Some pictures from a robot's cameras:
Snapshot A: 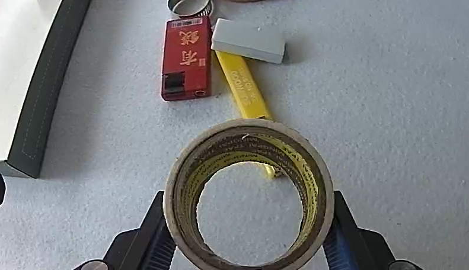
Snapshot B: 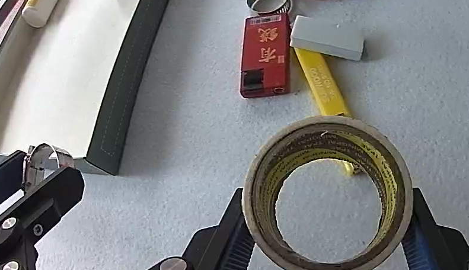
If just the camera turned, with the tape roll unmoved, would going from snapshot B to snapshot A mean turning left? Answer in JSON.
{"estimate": "no"}
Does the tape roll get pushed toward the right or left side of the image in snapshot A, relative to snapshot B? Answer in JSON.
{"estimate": "left"}
